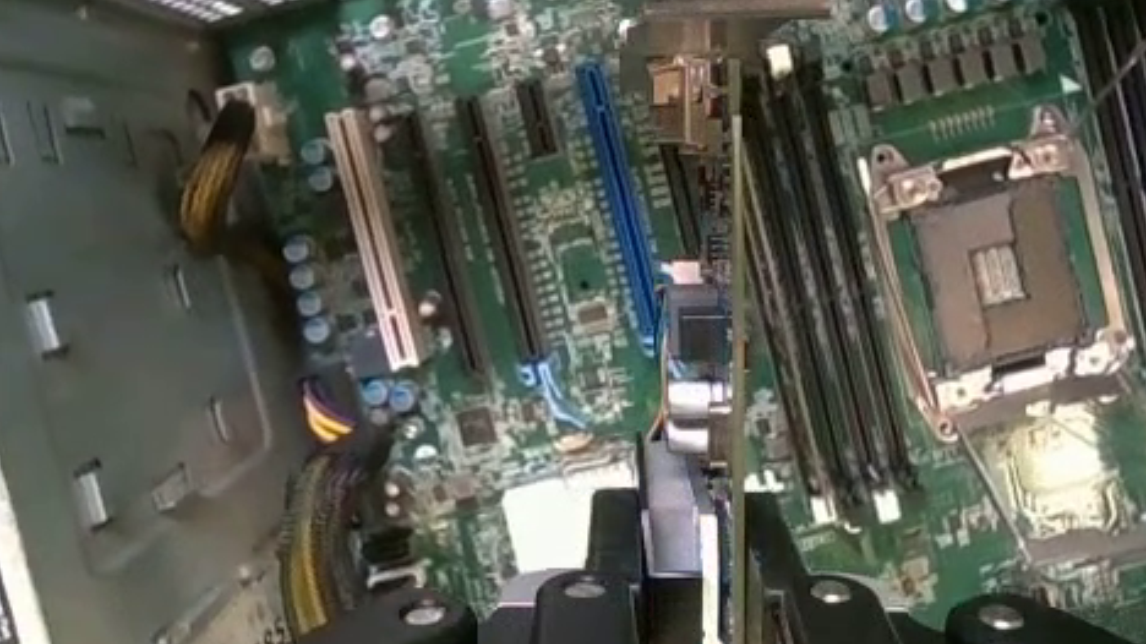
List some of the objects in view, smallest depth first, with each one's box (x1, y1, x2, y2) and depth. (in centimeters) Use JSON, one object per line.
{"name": "black cable bundle", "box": [279, 414, 392, 637], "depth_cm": 24.5}
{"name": "black cable bundle", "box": [179, 100, 255, 255], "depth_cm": 25.6}
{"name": "black RAM module", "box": [455, 98, 546, 362], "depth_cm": 31.3}
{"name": "black RAM module", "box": [402, 113, 490, 377], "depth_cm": 31.5}
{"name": "silver CPU socket", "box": [869, 105, 1134, 438], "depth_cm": 32.0}

